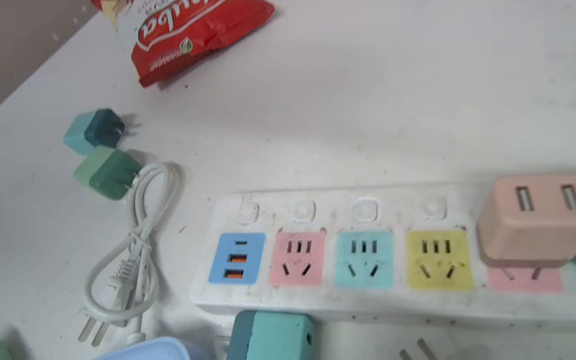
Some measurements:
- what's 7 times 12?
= 84
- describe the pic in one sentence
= A white power strip with colored socket panels sits on a white table, surrounded by several plug adapters, a bundled white cord and a red snack bag.
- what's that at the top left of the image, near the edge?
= It's a red and white snack bag.
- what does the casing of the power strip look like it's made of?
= It looks like white plastic.
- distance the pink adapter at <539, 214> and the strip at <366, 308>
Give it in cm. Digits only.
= 9.6
